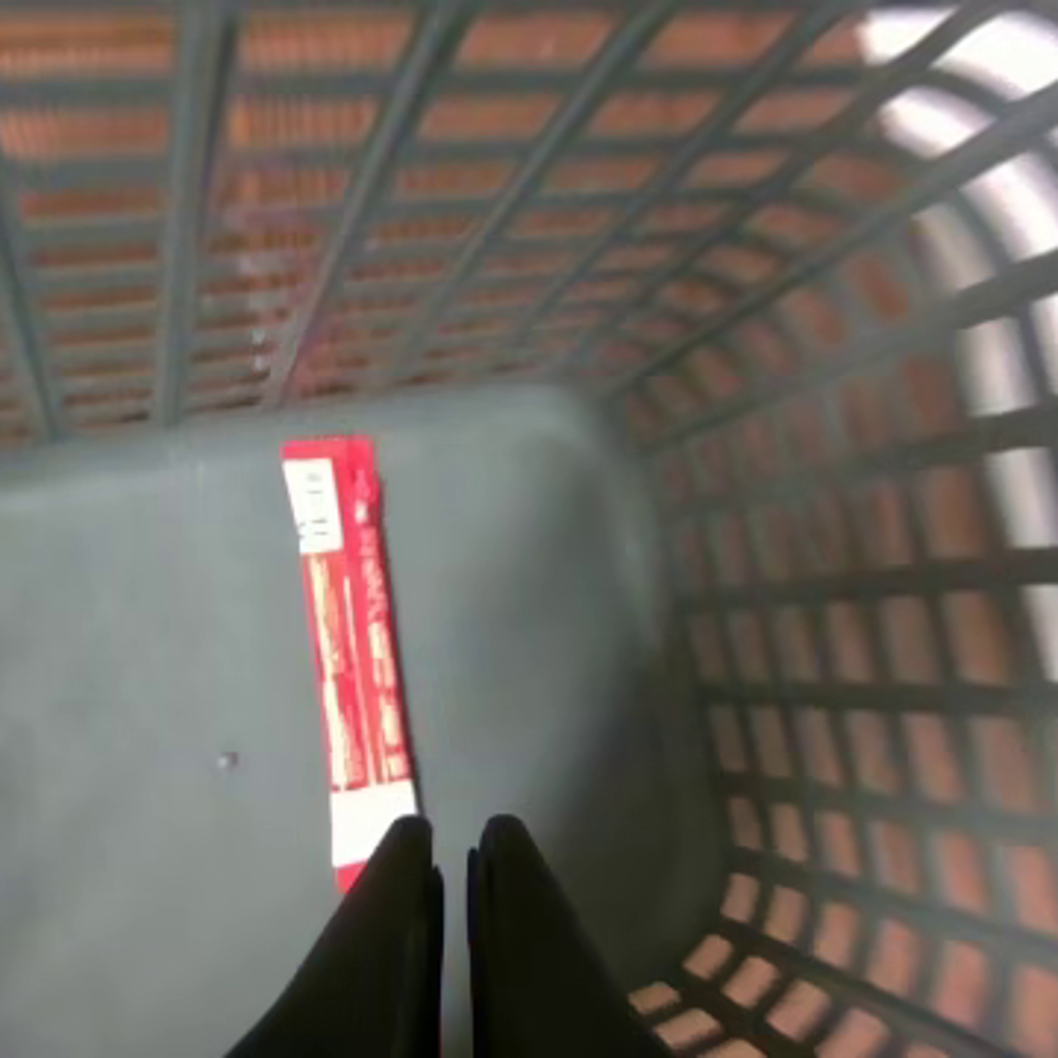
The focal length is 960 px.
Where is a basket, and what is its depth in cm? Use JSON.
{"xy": [827, 310], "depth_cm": 27.4}
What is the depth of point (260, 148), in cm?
16.6
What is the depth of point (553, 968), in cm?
6.4
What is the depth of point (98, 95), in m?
0.14
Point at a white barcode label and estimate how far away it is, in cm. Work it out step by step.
Position in the image: (310, 474)
Endpoints: (307, 462), (321, 549)
Span in the image = √((321 − 307)² + (549 − 462)²) = 88 px
Actual span ≈ 3.1 cm
Distance = focal length × actual span ÷ span in the image = 960 × 3.1 ÷ 88 = 33.8 cm
